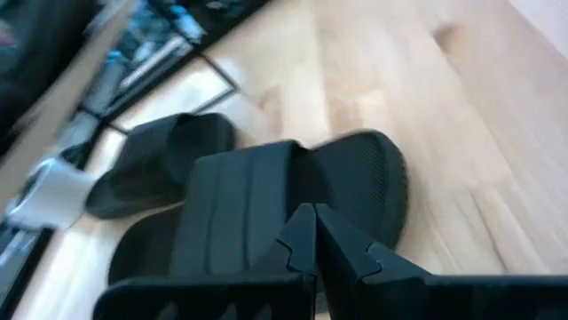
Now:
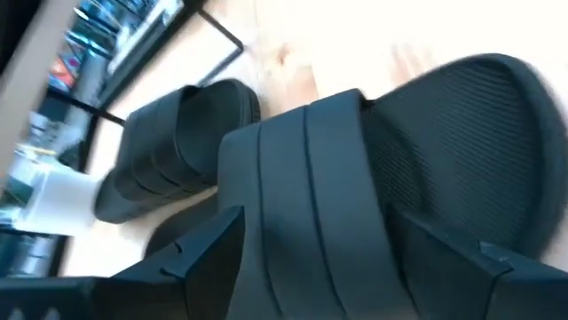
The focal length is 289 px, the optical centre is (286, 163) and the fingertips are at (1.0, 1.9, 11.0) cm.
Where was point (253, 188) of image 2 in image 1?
[208, 203]
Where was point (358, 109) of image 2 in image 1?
[288, 157]
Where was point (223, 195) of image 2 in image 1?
[186, 206]
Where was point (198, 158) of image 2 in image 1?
[180, 172]
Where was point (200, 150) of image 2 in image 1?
[183, 166]
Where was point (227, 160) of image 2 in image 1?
[196, 179]
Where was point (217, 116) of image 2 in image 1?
[200, 142]
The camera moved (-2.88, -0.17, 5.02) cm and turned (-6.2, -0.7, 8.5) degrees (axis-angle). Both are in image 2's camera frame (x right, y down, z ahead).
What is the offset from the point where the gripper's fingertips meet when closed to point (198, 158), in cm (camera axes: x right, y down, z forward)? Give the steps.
Match in image 1: (180, 172)
Lens distortion: small
With the camera's turn undone = (180, 172) rotated by (6.2, 0.7, -8.5) degrees = (184, 156)
Parallax in x = 184 - 198 = -14 px
Pixels from centre = 184 - 286 = -102 px
Depth = (focal length × move right - pixels from centre × move ahead) / parallax = (289 × (-2.88) - (-102) × 5.02) / (-14) = (-832.32 - (-512.04)) / (-14) = -320.28 / (-14) = 22.9 cm
Right of the camera = (x - centre x) × depth / focal length = (198 - 286) × 22.9 / 289 = -7.0 cm
Down from the camera = (y - centre y) × depth / focal length = (158 - 163) × 22.9 / 289 = -0.4 cm
From the fingertips = (right, down, depth) - fingertips = (-7.0, -0.4, 22.9) - (1.0, 1.9, 11.0) = (-8.0, -2.3, 11.9) cm
Between the fingers? no
